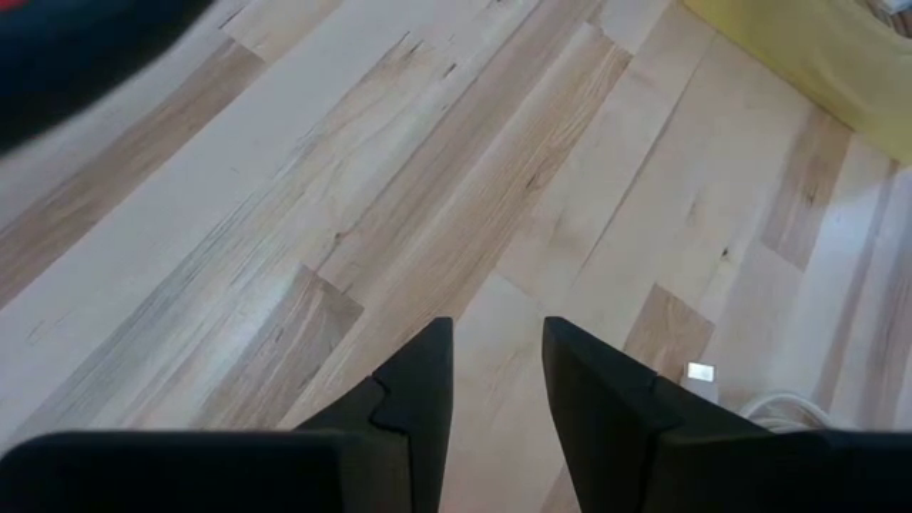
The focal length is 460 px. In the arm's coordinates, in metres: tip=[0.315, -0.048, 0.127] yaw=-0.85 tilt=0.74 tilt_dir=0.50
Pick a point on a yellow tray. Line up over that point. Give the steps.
Yellow tray: at (821, 42)
Where the gripper would land: (426, 394)
Error right in the image ≈ 0.274 m
Error up in the image ≈ 0.245 m
Image right, in the arm's axes = (cos(yaw), sin(yaw)) = (cos(-0.85), sin(-0.85)) = (0.660, -0.751)
Image up, in the arm's axes = (-sin(yaw), cos(yaw)) = (0.751, 0.660)
Move = error right * image right + error up * image up = 0.274 * (0.660, -0.751) + 0.245 * (0.751, 0.660) = (0.365, -0.044) m
New position = tip + move = (0.315, -0.048) + (0.365, -0.044) = (0.680, -0.092) m
Length of the move = sqrt(0.365^2 + (-0.044)^2) = 0.368 m
Lined up before the move (within 0.02 m)? 0.368 >= 0.02, so no
